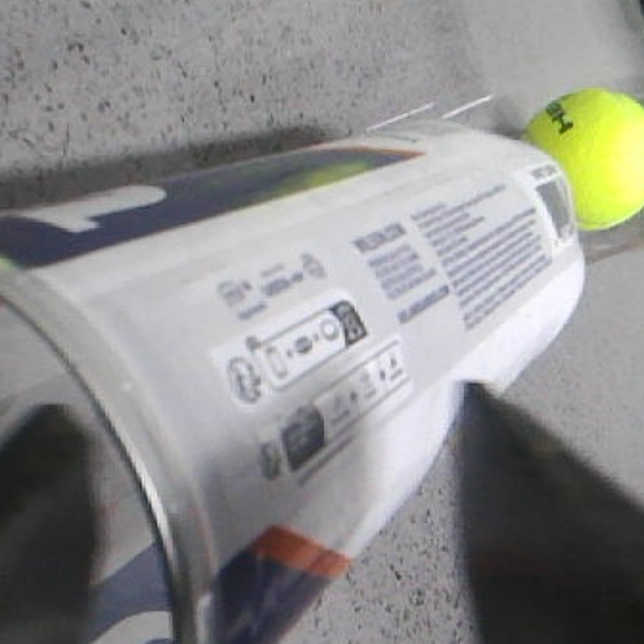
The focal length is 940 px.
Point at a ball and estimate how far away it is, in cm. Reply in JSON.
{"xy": [598, 131], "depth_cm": 41.8}
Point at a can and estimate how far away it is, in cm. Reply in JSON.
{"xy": [257, 330], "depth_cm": 12.1}
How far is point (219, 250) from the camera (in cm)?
12.8
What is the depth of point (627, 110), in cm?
42.3
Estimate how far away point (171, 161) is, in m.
0.231
